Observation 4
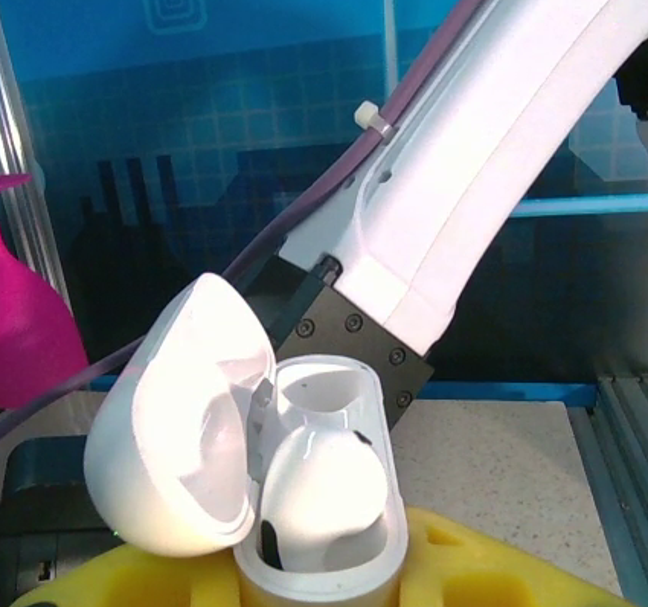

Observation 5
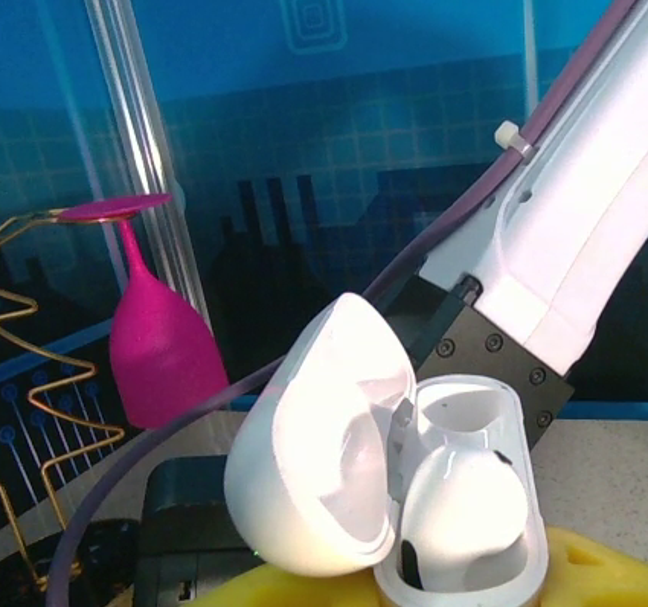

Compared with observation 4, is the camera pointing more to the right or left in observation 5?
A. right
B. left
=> B. left
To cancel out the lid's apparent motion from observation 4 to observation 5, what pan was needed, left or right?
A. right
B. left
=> A. right
